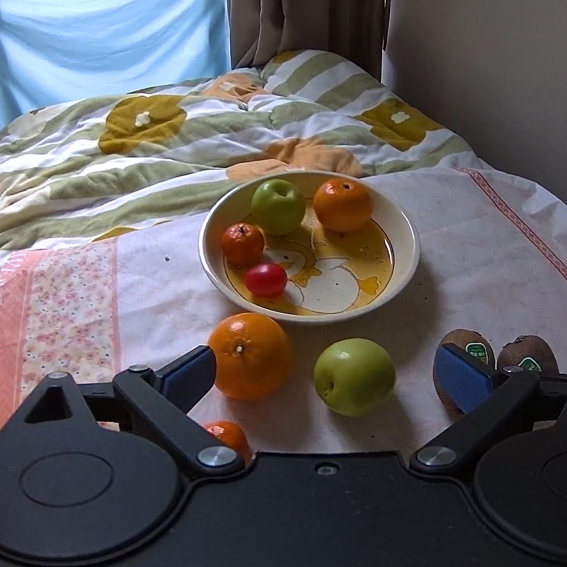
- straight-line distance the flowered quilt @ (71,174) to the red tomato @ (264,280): 0.766m.
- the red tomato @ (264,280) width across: 0.035m.
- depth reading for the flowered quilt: 0.739m.
